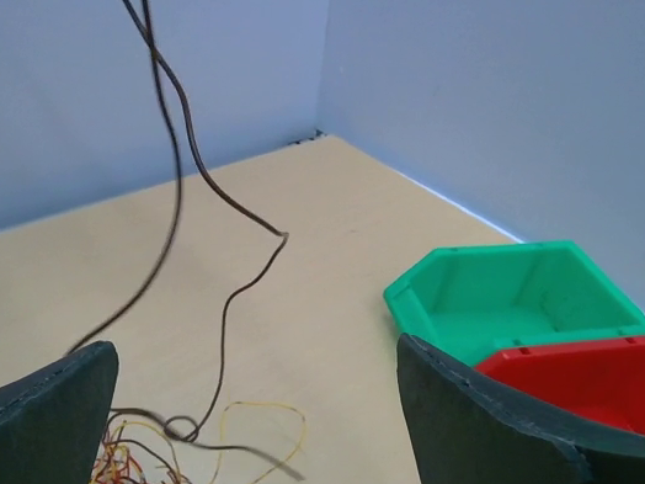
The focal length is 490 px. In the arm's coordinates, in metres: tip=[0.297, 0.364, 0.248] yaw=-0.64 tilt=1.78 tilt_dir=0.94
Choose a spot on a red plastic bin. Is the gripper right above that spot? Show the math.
Red plastic bin: at (607, 381)
Going straight down, the gripper lands: below the picture
Error right in the picture ≈ 0.286 m
Error up in the picture ≈ 0.152 m
Picture right, in the arm's axes = (cos(yaw), sin(yaw)) = (cos(-0.64), sin(-0.64)) = (0.802, -0.597)
Picture up, in the arm's axes = (-sin(yaw), cos(yaw)) = (0.597, 0.802)
Move = error right × picture right + error up × picture up = 0.286 × (0.802, -0.597) + 0.152 × (0.597, 0.802) = (0.320, -0.049) m
Goal = tip + move = (0.297, 0.364) + (0.320, -0.049) = (0.617, 0.315) m
Length of the move = √(0.320² + (-0.049)²) = 0.324 m
Lined up (within 0.02 m)? 0.324 ≥ 0.02, so no
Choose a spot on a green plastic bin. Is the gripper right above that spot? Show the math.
Green plastic bin: at (475, 301)
Going straight down, the gripper lands: below the picture
Error right in the picture ≈ 0.218 m
Error up in the picture ≈ 0.263 m
Picture right, in the arm's axes = (cos(yaw), sin(yaw)) = (cos(-0.64), sin(-0.64)) = (0.802, -0.597)
Picture up, in the arm's axes = (-sin(yaw), cos(yaw)) = (0.597, 0.802)
Move = error right × picture right + error up × picture up = 0.218 × (0.802, -0.597) + 0.263 × (0.597, 0.802) = (0.332, 0.081) m
Goal = tip + move = (0.297, 0.364) + (0.332, 0.081) = (0.629, 0.445) m
Length of the move = √(0.332² + 0.081²) = 0.342 m
Lined up (within 0.02 m)? 0.342 ≥ 0.02, so no
